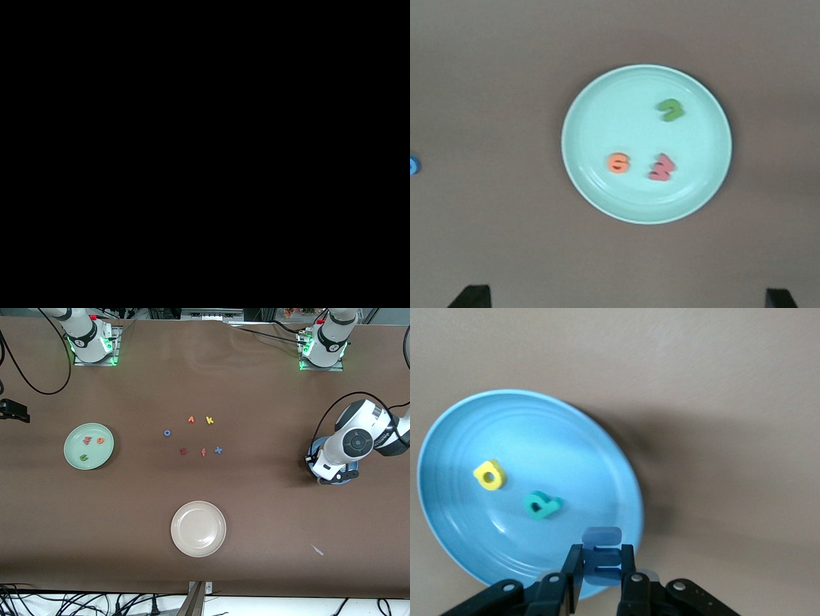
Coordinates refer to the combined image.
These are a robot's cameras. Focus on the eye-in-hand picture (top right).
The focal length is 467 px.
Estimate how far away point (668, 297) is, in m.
0.637
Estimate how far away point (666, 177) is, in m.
0.578
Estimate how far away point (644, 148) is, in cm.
57.0
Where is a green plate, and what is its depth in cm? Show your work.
Position in the image: (636, 199)
Edge pixels: (560, 144), (731, 144)
Span in the image = 731 − 560 = 171 px
Real span ≈ 20.0 cm
Distance from the camera = focal length × real span ÷ span in the image = 467 × 20.0 ÷ 171 = 54.6 cm
